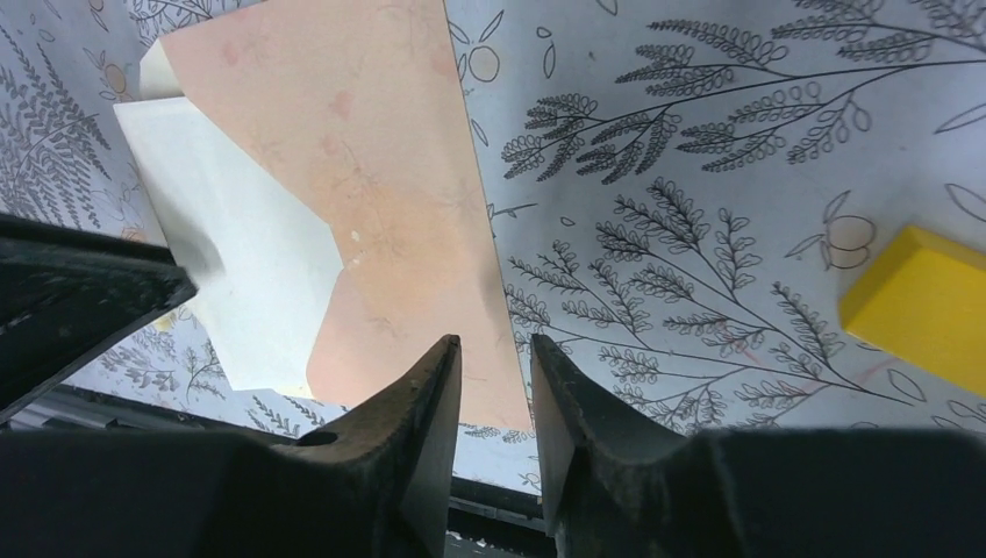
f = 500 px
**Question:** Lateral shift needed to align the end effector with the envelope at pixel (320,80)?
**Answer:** 5.5 cm to the left to line up with the envelope at pixel (320,80).

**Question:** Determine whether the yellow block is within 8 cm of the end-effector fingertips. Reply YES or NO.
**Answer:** NO

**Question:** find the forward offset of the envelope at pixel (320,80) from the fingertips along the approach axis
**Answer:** Around 6.8 cm forward.

